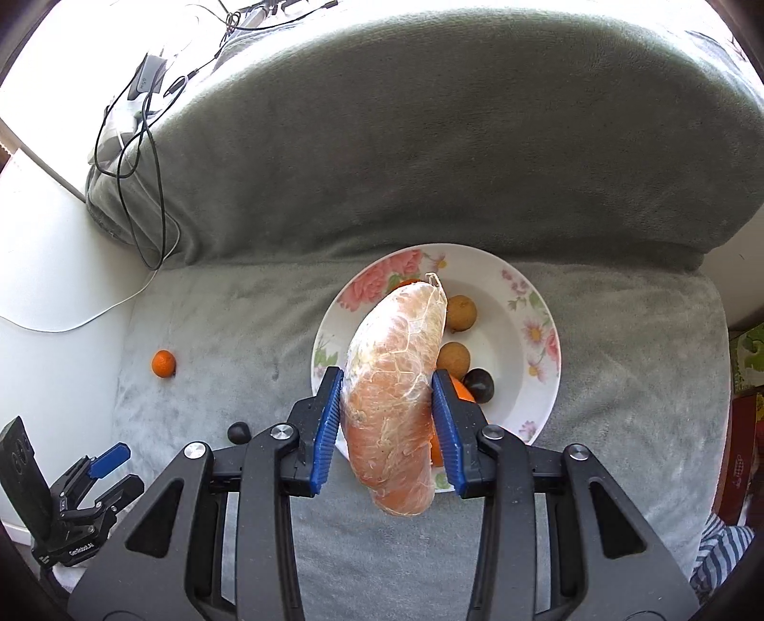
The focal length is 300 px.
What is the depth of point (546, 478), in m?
0.06
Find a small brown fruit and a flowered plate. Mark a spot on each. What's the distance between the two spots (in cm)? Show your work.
Small brown fruit: pixel (460, 311), depth ~ 20.1 cm
Flowered plate: pixel (513, 341), depth ~ 19.7 cm
Difference across the image ~ 4.6 cm
Depth difference = 20.1 - 19.7 = 0.4 cm
Straight-line distance = sqrt(difference across the image**2 + depth difference**2) = sqrt(4.6**2 + 0.4**2) = 4.6 cm
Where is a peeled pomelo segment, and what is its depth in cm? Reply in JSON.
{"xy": [394, 347], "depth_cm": 10.2}
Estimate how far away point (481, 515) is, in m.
0.17
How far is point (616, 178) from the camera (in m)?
0.14
